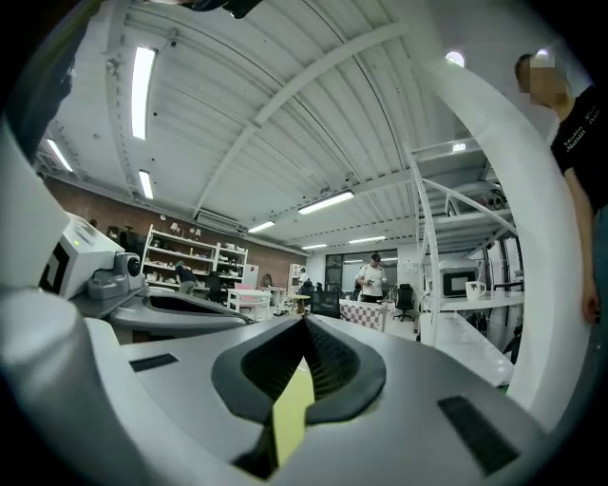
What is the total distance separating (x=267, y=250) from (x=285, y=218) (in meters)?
1.88

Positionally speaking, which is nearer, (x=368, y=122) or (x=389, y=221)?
(x=368, y=122)

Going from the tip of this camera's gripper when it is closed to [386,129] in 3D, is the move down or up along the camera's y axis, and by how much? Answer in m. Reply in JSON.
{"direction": "up", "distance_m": 1.433}

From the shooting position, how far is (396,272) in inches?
165.17

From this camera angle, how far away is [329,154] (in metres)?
1.83

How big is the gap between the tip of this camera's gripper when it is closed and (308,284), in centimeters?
472.7

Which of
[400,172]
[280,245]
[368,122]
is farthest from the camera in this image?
[280,245]

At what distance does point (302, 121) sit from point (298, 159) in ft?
2.08

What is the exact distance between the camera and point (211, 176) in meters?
2.28

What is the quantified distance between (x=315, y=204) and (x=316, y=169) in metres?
0.61

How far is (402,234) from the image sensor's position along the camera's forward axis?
4.23 metres

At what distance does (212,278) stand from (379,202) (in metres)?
4.54

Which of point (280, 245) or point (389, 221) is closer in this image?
point (389, 221)

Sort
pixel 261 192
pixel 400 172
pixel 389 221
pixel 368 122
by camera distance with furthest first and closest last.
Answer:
1. pixel 389 221
2. pixel 261 192
3. pixel 400 172
4. pixel 368 122

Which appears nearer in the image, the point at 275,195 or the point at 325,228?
the point at 275,195

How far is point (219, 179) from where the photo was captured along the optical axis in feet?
7.94

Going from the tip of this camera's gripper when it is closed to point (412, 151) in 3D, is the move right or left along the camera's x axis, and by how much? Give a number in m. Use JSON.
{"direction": "right", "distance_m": 0.665}

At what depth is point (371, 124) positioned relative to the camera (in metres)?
1.29

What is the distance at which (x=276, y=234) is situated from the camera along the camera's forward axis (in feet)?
17.49

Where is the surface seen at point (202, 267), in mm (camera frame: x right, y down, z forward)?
(-2934, 658, 3581)

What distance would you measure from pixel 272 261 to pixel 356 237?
9.968 feet

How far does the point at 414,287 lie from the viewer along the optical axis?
145.62 inches

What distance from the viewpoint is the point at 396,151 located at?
1566 millimetres

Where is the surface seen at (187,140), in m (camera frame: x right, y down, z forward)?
(-1.728, -1.527, 1.472)

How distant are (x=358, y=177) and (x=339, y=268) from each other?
10.411ft

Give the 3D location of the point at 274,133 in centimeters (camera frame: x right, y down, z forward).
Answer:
(-39.4, -142.4, 154.0)

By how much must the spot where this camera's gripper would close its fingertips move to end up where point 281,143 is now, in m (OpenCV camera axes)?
(-0.310, -1.429, 1.598)
